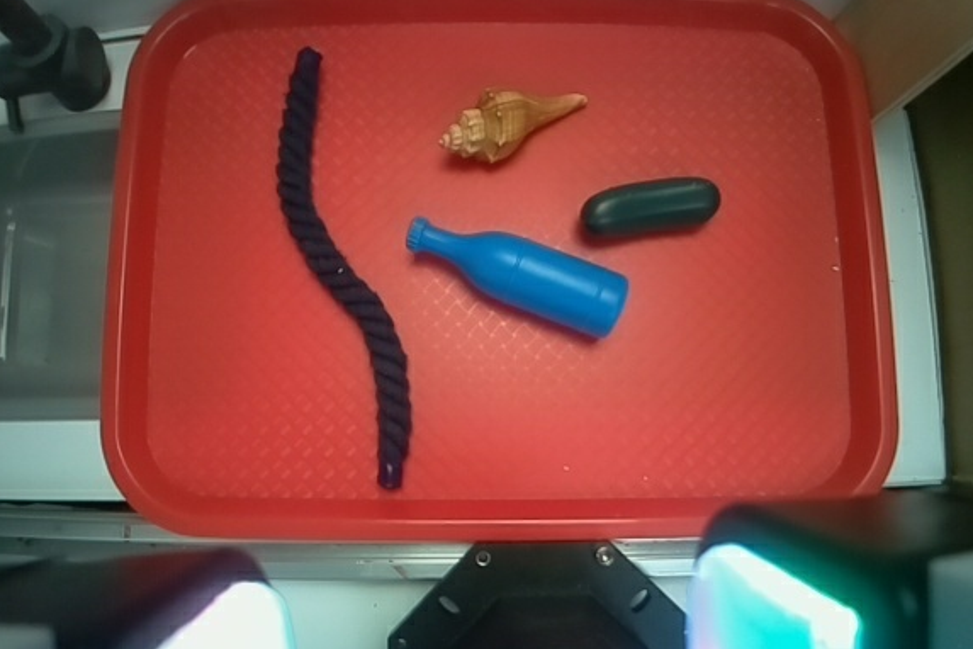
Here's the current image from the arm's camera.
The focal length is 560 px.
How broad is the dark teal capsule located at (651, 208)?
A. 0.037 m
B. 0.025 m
B.

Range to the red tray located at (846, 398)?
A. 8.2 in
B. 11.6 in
B.

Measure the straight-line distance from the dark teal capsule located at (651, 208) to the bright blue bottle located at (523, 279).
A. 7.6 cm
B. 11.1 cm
A.

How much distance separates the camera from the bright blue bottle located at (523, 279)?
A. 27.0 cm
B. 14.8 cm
A.

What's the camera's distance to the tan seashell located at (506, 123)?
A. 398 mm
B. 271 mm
B.

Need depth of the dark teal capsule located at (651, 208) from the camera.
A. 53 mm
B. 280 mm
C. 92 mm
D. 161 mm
B.

